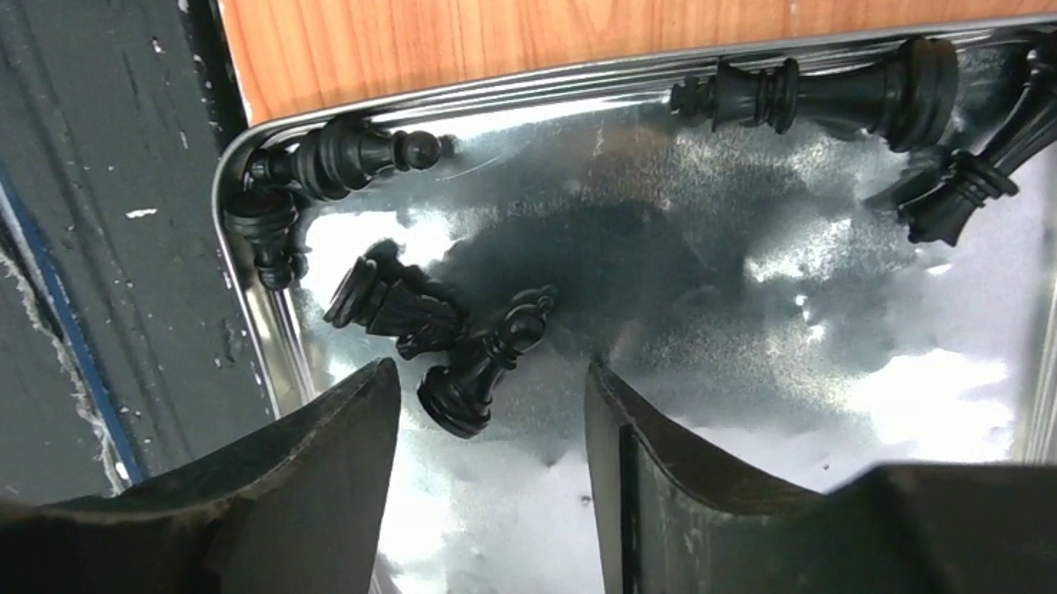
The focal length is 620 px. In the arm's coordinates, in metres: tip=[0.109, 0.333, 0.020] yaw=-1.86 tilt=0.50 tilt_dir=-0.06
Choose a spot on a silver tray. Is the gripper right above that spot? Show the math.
Silver tray: pixel (842, 347)
Going straight down, the gripper lands at: (489, 374)
Error right in the picture ≈ 0.080 m
Error up in the picture ≈ 0.010 m
Picture right, in the arm's axes = (cos(yaw), sin(yaw)) = (cos(-1.86), sin(-1.86)) = (-0.285, -0.958)
Picture up, in the arm's axes = (-sin(yaw), cos(yaw)) = (0.958, -0.285)
Move = error right * picture right + error up * picture up = 0.080 * (-0.285, -0.958) + 0.010 * (0.958, -0.285) = (-0.013, -0.079) m
Target = tip + move = (0.109, 0.333) + (-0.013, -0.079) = (0.096, 0.254) m
Length of the move = sqrt((-0.013)^2 + (-0.079)^2) = 0.080 m
Lined up (within 0.02 m)? 0.080 >= 0.02, so no
